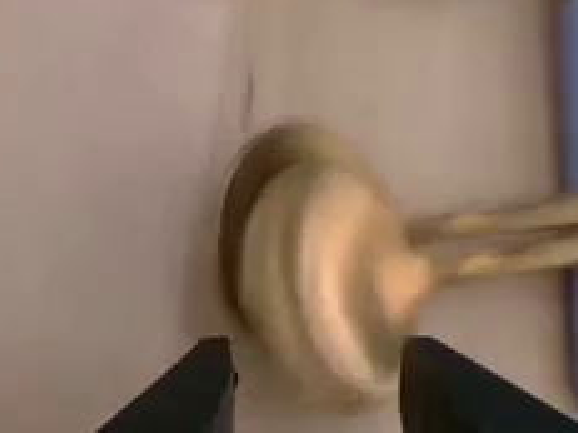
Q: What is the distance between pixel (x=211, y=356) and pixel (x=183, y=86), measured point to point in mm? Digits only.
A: 57
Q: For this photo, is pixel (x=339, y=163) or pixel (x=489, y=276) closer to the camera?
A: pixel (x=339, y=163)
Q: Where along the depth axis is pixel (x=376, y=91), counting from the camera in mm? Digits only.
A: 154
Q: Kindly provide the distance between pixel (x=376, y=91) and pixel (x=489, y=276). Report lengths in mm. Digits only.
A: 40
